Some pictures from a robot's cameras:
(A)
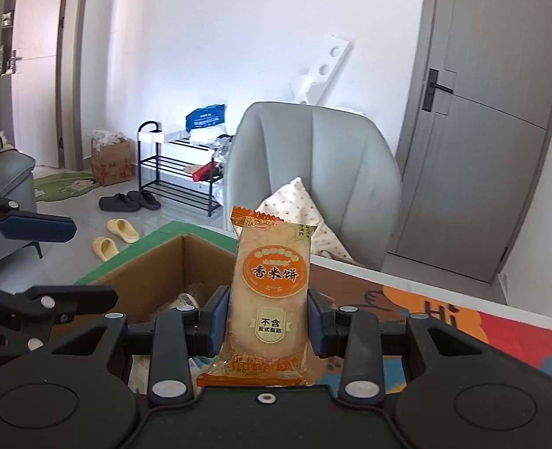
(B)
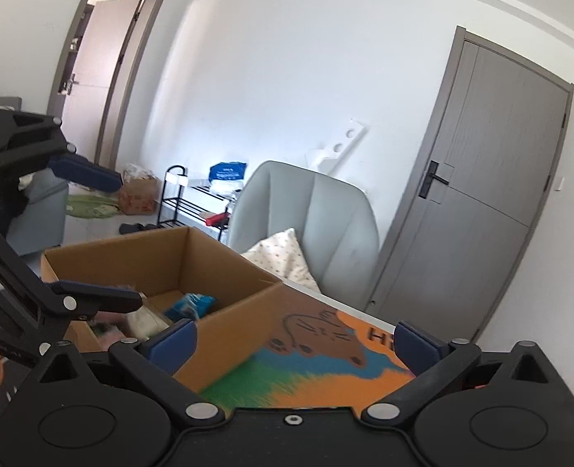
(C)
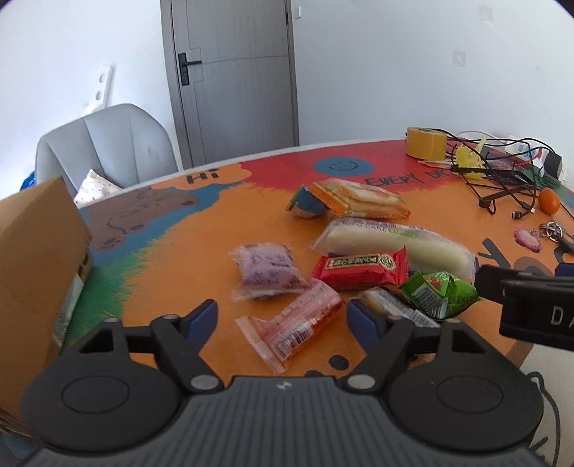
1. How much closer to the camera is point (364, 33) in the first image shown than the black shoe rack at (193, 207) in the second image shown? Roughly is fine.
0.9 m
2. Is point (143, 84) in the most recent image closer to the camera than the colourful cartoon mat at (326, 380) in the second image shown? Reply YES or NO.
NO
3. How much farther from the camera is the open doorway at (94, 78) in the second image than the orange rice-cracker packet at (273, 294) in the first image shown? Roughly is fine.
2.2 m
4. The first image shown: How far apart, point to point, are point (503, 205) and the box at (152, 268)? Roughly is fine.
~2.0 m
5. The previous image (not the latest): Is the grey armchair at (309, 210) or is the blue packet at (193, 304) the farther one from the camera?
the grey armchair
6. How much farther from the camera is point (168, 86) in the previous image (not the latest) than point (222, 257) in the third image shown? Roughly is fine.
2.2 m
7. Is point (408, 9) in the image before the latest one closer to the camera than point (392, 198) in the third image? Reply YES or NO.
NO
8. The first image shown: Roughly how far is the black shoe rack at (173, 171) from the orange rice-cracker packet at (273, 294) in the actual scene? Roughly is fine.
~2.3 m
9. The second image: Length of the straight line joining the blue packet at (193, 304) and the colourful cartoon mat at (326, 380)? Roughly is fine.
~0.2 m
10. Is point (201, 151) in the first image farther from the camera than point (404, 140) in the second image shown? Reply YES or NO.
YES
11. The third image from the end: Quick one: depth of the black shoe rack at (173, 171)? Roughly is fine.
~2.3 m
